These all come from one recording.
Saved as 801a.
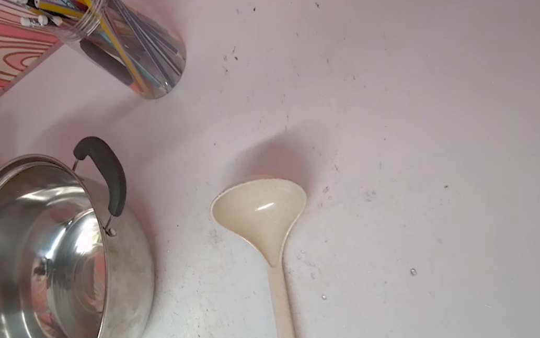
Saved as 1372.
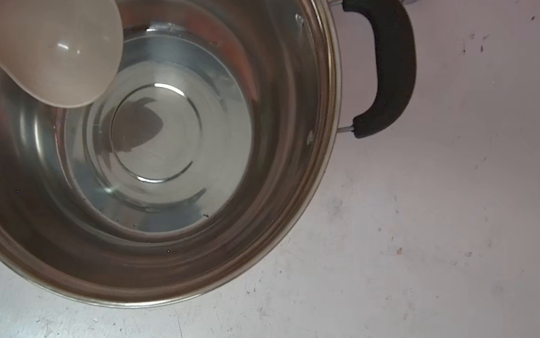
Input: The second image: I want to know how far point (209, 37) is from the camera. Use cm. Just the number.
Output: 33.6
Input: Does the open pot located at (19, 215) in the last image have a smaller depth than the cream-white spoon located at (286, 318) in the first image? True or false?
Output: True.
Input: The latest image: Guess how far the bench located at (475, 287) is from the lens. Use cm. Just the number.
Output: 36.8
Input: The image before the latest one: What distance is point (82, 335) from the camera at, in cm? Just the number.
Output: 41.7
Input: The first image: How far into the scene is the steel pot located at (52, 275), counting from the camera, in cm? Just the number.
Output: 45.2
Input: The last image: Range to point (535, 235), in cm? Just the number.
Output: 38.5
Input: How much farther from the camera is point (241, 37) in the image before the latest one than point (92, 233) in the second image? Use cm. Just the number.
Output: 16.7
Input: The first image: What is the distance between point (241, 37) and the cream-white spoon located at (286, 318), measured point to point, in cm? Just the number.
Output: 30.4
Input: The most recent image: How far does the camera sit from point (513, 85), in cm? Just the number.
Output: 40.0
